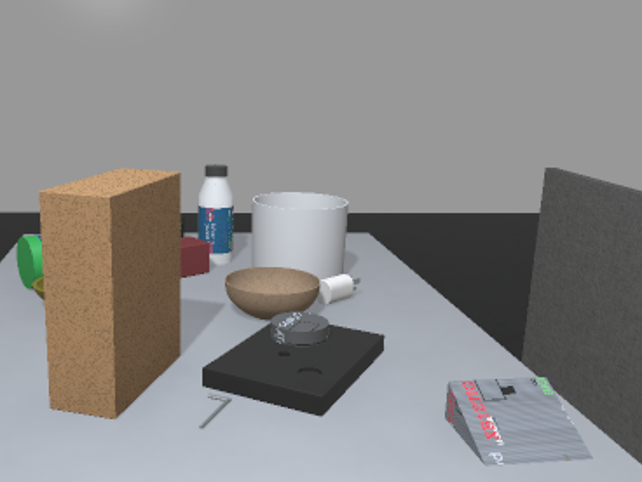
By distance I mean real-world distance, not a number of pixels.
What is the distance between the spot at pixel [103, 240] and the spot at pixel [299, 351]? 21.6 centimeters
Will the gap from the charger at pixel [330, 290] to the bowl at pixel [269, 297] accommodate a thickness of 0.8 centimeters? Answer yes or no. yes
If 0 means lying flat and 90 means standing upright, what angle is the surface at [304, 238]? 89 degrees
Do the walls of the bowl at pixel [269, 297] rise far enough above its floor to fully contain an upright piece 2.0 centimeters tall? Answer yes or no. yes
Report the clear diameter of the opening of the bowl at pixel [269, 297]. 10.1 centimeters
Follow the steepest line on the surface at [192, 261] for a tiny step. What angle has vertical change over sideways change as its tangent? 90 degrees
